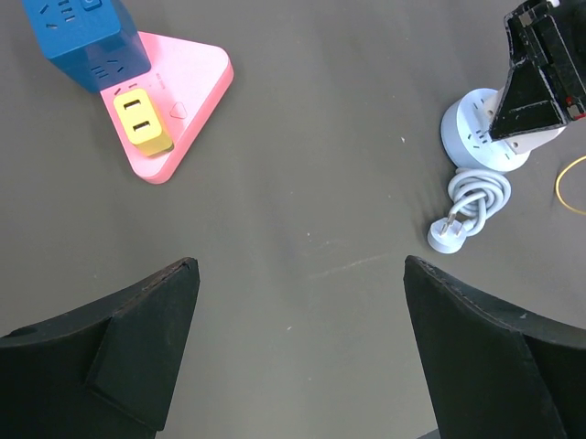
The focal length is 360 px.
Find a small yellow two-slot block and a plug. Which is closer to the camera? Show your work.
Small yellow two-slot block: at (145, 128), depth ~ 26.6 cm
Plug: at (449, 233), depth ~ 37.2 cm
Comparison: 26.6 < 37.2
Closer to the camera: small yellow two-slot block
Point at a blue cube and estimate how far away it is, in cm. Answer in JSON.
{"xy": [88, 37], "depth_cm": 25.4}
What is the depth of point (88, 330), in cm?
7.6
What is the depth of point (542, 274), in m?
0.42
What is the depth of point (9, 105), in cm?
32.0
